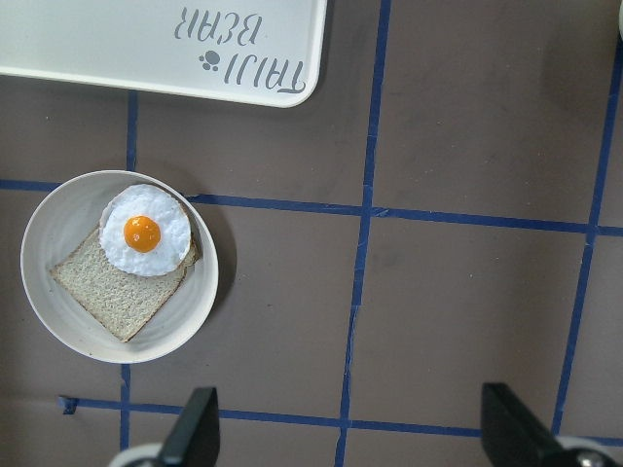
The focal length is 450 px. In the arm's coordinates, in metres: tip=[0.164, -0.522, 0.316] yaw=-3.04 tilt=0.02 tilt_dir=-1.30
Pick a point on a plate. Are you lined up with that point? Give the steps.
Plate: at (49, 312)
Spot straight below the gripper: (327, 261)
Offset right in the image ≈ -0.291 m
Offset up in the image ≈ -0.047 m
Image right, in the arm's axes = (cos(yaw), sin(yaw)) = (cos(-3.04), sin(-3.04)) = (-0.995, -0.101)
Image up, in the arm's axes = (-sin(yaw), cos(yaw)) = (0.101, -0.995)
Move = offset right · image right + offset up · image up = -0.291 · (-0.995, -0.101) + (-0.047) · (0.101, -0.995) = (0.285, 0.076) m
New position = tip + move = (0.164, -0.522) + (0.285, 0.076) = (0.449, -0.446) m
Length of the move = √(0.285² + 0.076²) = 0.295 m
Lined up (within 0.02 m)? 0.295 ≥ 0.02, so no
